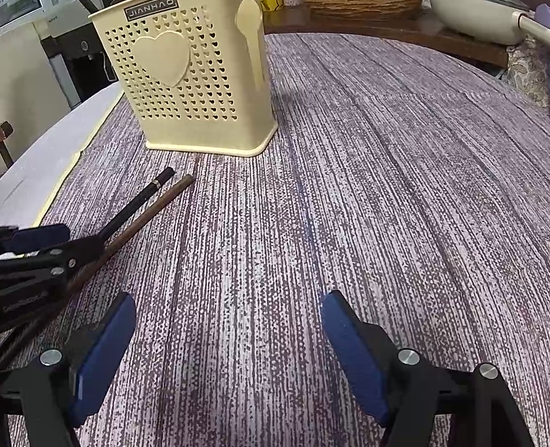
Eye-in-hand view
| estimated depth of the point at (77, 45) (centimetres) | 66.6 |
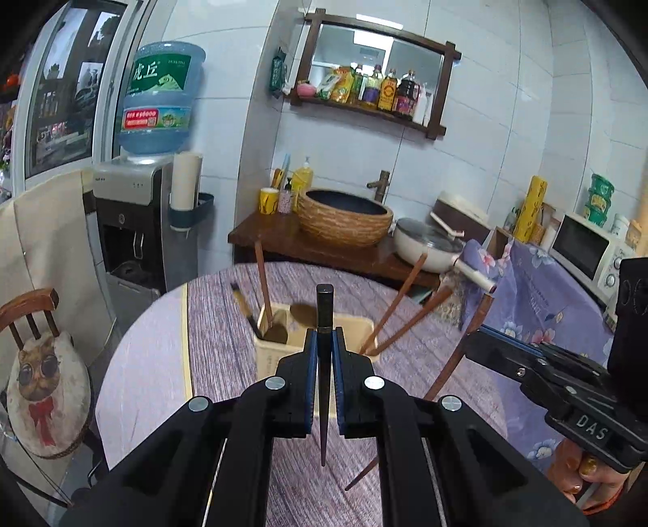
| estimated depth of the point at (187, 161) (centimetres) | 56.2 |
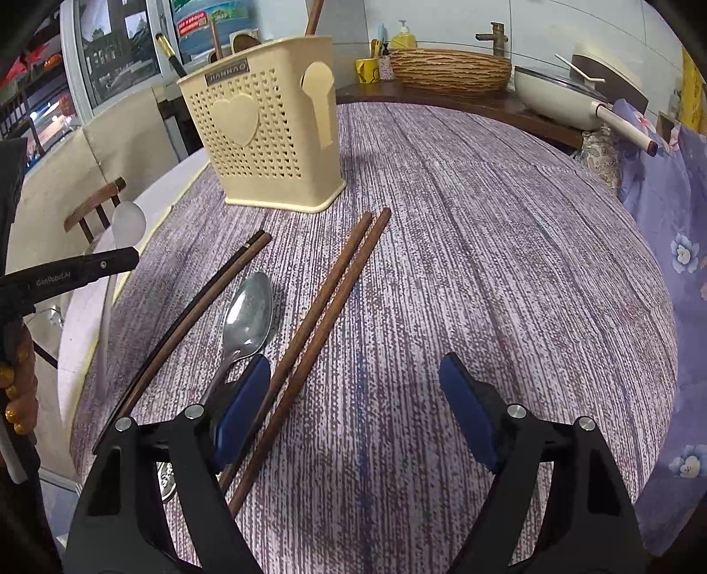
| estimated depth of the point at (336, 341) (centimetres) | 15.2 |
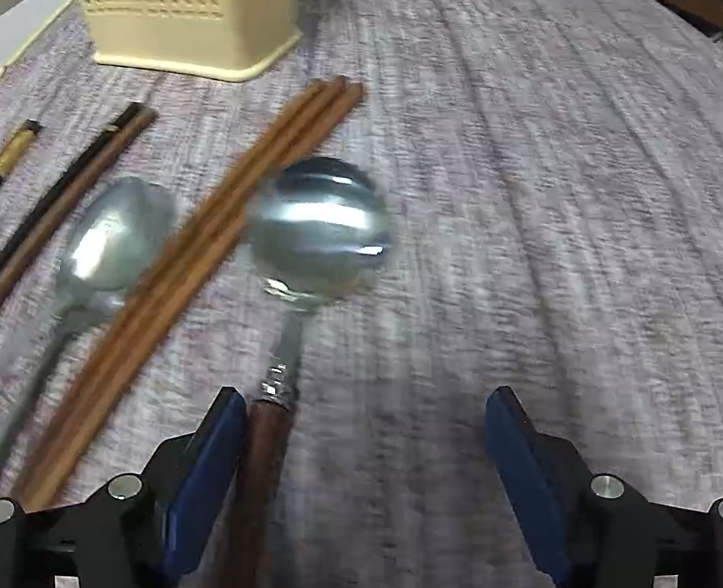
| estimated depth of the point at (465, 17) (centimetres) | 25.9 |
